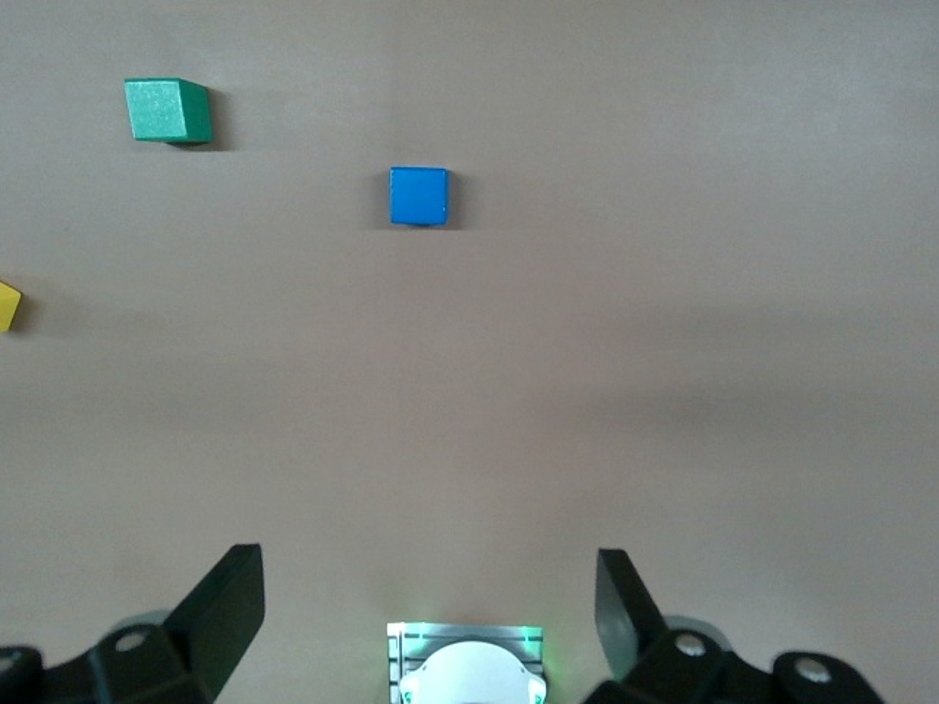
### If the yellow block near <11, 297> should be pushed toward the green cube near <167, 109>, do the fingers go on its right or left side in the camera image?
left

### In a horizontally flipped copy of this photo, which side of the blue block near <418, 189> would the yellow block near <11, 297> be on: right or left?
right

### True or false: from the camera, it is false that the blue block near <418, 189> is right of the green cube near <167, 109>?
false

